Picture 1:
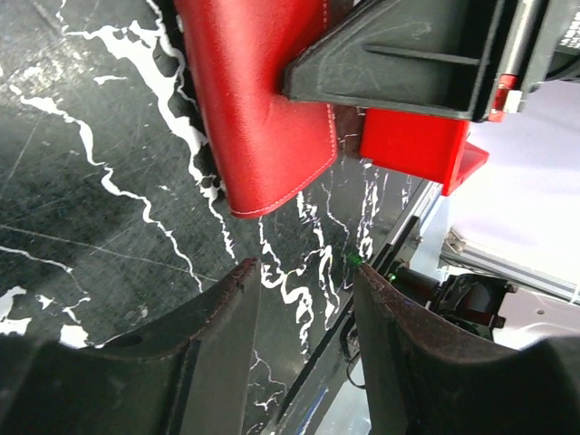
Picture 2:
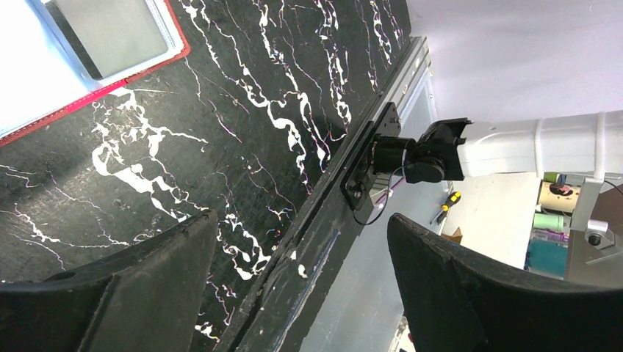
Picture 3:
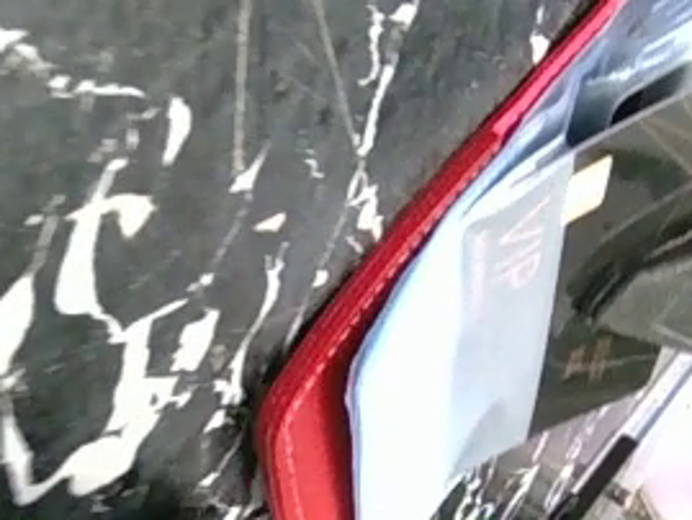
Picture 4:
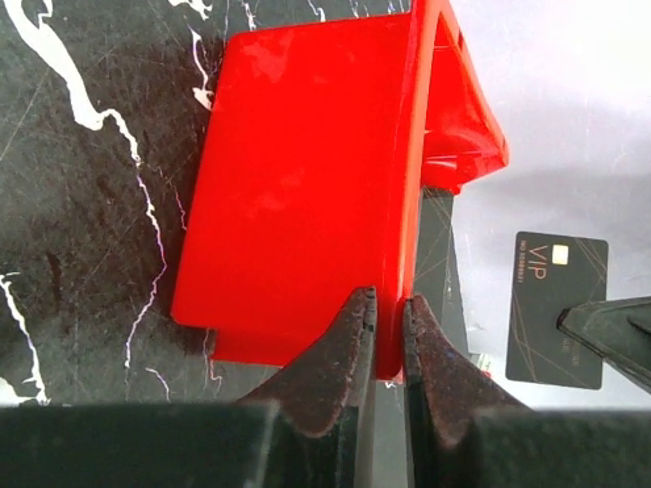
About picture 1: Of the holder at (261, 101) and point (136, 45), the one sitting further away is the holder at (261, 101).
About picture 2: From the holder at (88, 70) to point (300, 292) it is 0.348 meters.
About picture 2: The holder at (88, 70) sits 0.191 meters from the camera.
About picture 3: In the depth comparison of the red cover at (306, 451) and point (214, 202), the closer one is point (214, 202).
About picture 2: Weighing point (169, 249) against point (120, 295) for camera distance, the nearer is point (120, 295).
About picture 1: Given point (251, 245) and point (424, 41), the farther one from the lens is point (251, 245).
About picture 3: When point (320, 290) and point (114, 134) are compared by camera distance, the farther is point (320, 290).
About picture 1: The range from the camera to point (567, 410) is 0.031 meters.
